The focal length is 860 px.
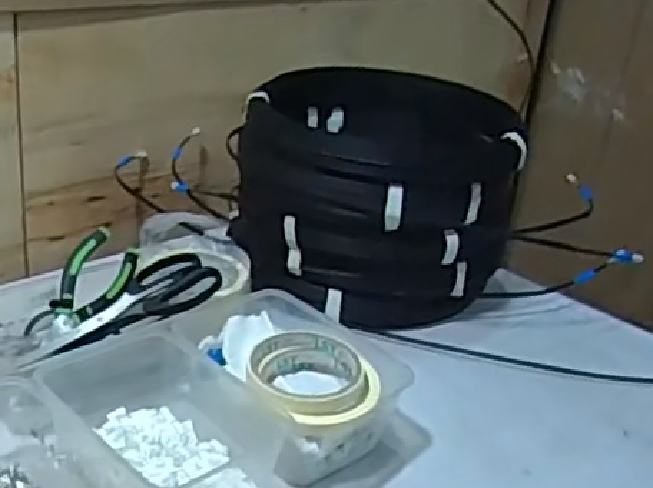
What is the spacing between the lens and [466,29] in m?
1.409

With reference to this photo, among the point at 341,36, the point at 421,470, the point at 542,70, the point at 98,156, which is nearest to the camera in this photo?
the point at 421,470

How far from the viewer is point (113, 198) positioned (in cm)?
105.6

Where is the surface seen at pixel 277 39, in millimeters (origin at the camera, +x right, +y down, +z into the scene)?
(-66, -271, 1152)

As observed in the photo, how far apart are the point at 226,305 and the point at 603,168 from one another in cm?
98.0

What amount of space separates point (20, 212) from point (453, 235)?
0.504 meters

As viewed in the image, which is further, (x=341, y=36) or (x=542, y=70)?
(x=542, y=70)

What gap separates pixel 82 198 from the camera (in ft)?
3.379

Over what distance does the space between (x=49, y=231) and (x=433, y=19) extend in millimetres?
714

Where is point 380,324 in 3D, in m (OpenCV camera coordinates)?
(0.053, 0.079, 0.851)

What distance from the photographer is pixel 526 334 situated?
86.4cm

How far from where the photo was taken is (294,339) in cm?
67.3

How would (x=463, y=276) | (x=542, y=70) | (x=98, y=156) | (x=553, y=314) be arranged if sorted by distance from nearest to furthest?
(x=463, y=276) → (x=553, y=314) → (x=98, y=156) → (x=542, y=70)

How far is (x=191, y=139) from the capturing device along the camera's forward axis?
112.3 centimetres

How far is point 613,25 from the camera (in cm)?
143.4

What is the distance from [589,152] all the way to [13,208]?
0.993m

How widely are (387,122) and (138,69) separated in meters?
0.302

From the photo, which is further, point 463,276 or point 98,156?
point 98,156

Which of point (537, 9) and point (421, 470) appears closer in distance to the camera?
point (421, 470)

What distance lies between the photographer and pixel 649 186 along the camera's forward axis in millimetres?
1480

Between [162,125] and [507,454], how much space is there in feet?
2.004

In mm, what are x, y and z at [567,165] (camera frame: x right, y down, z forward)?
(427, -139, 1570)

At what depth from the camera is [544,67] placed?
60.61 inches
